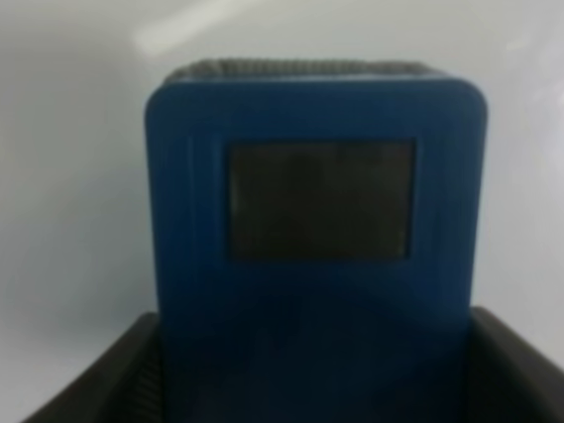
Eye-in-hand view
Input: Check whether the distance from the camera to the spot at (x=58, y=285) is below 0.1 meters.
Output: No
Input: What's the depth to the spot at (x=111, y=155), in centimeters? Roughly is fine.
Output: Maybe 17 centimeters.
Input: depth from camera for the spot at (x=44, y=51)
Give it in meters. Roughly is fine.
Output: I'd say 0.16 meters.
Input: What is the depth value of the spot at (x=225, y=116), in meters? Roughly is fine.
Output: Around 0.09 meters.
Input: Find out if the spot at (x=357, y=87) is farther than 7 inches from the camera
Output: No
